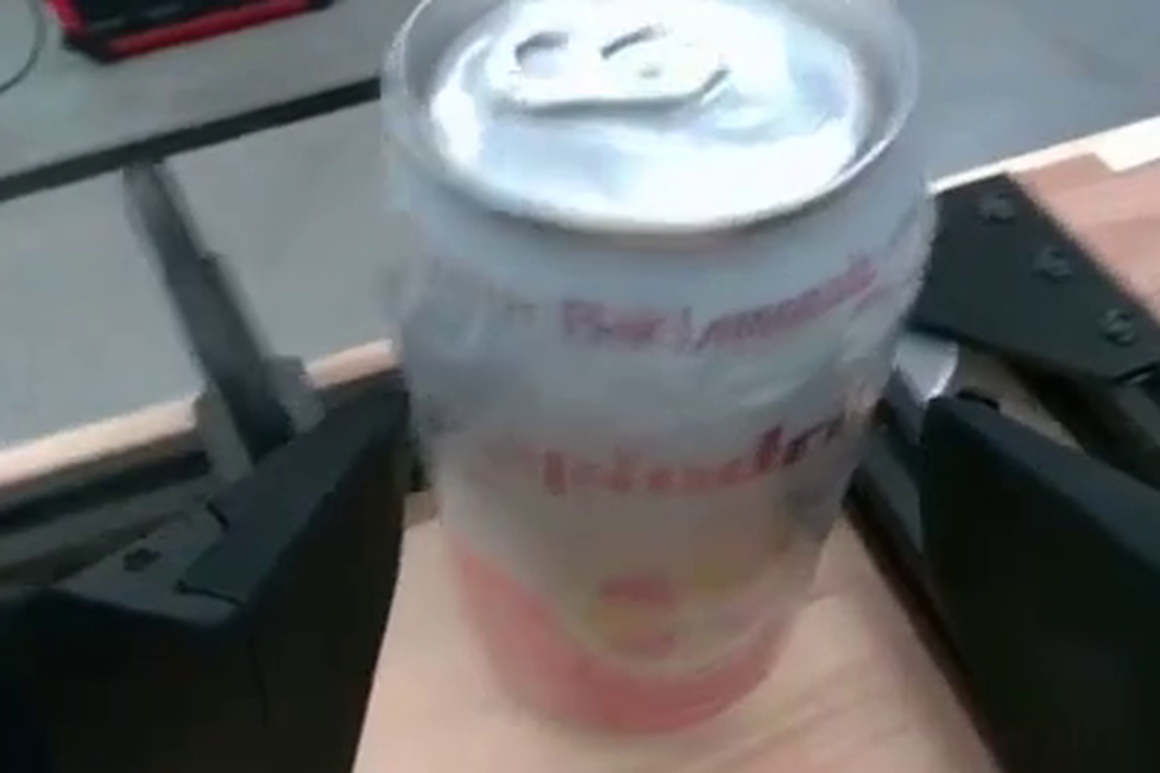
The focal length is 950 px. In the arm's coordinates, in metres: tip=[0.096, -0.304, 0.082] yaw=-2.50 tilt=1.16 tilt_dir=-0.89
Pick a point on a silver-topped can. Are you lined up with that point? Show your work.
Silver-topped can: at (657, 171)
Where the gripper would land if it went straight down: (670, 439)
Gap right in the picture: about -0.001 m
Gap up in the picture: about 0.003 m
Picture right, in the arm's axes = (cos(yaw), sin(yaw)) = (cos(-2.50), sin(-2.50)) = (-0.801, -0.598)
Picture up, in the arm's axes = (-sin(yaw), cos(yaw)) = (0.598, -0.801)
Move = gap right * picture right + gap up * picture up = -0.001 * (-0.801, -0.598) + 0.003 * (0.598, -0.801) = (0.003, -0.002) m
New position = tip + move = (0.096, -0.304) + (0.003, -0.002) = (0.099, -0.306) m
Distance to move = sqrt(0.003^2 + (-0.002)^2) = 0.004 m
Lined up (within 0.02 m)? 0.004 < 0.02, so yes
